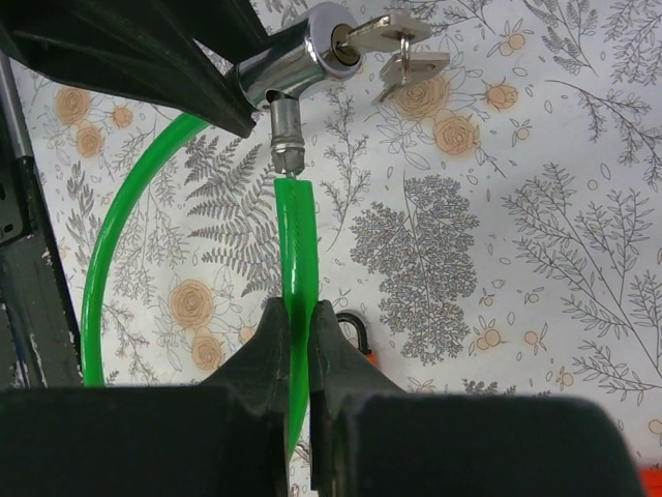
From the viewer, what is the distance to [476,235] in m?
0.314

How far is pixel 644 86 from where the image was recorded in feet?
0.970

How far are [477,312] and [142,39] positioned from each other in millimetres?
263

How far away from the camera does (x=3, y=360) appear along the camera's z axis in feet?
1.283

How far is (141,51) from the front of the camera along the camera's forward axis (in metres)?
0.135

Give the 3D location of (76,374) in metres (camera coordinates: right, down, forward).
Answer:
(-0.226, 0.111, 0.379)

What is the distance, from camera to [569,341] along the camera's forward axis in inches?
11.79

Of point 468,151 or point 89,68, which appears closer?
point 89,68

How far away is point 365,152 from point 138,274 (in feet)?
0.700

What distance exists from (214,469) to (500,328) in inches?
11.98

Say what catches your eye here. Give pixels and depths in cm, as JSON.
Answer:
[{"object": "cylinder", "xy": [297, 57], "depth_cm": 12.8}]

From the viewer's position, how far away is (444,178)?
12.58 inches

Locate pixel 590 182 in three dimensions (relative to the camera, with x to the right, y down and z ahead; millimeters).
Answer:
(168, -43, 300)

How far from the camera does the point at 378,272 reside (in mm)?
327

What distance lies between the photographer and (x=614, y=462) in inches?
1.27

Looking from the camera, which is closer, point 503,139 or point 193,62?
point 193,62

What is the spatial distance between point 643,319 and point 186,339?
1.061ft

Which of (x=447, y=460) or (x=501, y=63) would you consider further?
(x=501, y=63)
